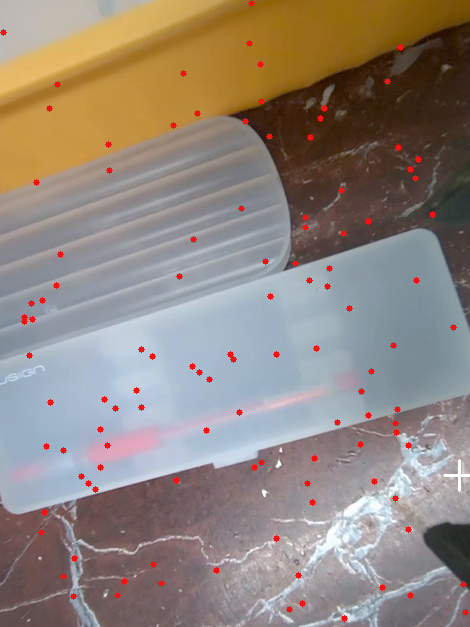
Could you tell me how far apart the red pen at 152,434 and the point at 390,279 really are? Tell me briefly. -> Around 11.2cm.
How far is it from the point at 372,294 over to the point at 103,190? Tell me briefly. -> About 12.3cm.
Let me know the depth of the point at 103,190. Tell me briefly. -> It's roughly 17.6cm from the lens.
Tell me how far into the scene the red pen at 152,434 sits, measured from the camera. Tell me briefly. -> I'd say 14.5cm.
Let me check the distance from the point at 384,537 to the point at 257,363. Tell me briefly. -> Best guess: 9.8cm.
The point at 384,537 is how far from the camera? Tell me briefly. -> 14.4cm from the camera.
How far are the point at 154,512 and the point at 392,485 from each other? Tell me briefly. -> 10.7cm or so.
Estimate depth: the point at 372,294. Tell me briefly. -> It's 14.3cm away.
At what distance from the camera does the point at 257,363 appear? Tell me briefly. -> Maybe 14.9cm.
